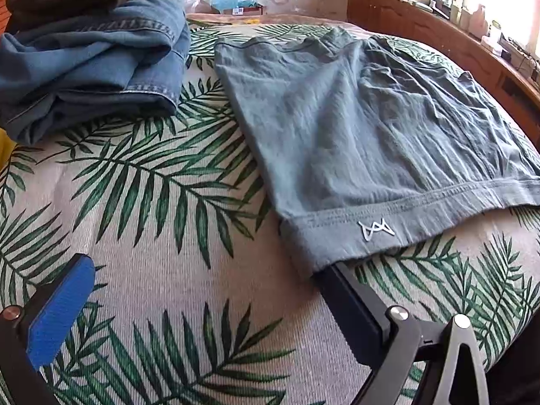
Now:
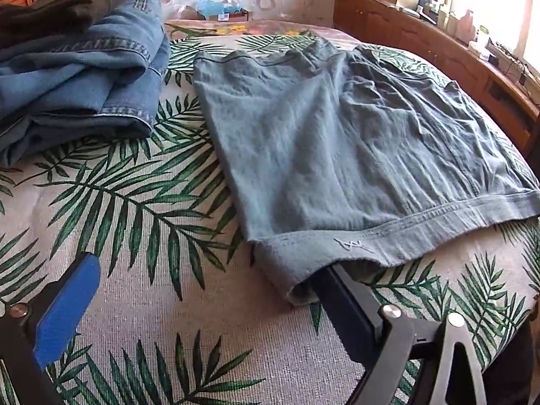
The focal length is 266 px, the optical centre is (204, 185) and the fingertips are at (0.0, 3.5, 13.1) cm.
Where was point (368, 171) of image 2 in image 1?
[388, 149]
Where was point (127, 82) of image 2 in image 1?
[152, 62]
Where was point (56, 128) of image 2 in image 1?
[81, 104]
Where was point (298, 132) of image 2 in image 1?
[320, 111]
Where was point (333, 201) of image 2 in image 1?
[356, 174]
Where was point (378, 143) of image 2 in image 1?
[396, 124]
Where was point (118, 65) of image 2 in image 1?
[144, 44]
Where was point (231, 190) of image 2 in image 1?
[258, 162]
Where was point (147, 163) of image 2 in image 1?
[172, 139]
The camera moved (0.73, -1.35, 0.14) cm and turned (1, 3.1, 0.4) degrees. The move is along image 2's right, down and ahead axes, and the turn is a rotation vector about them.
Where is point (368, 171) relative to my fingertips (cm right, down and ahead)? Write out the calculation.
Same point in image 1: (388, 149)
Lens distortion: too large to triangulate
Depth by eye ≈ 15.4 cm
Right of the camera ≈ 11.1 cm
Down from the camera ≈ -0.9 cm
Offset = (right, down, depth) − fingertips = (11.1, -0.9, 15.4) − (0.0, 3.5, 13.1) = (11.1, -4.4, 2.3) cm
Would the fingertips close on that exact spot? no
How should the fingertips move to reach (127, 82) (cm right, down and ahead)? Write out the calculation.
Same point in image 1: (152, 62)
Lens distortion: too large to triangulate
Depth by eye ≈ 18.2 cm
Right of the camera ≈ -5.8 cm
Down from the camera ≈ -7.7 cm
Offset = (right, down, depth) − fingertips = (-5.8, -7.7, 18.2) − (0.0, 3.5, 13.1) = (-5.8, -11.2, 5.1) cm
Would the fingertips close on that exact spot? no
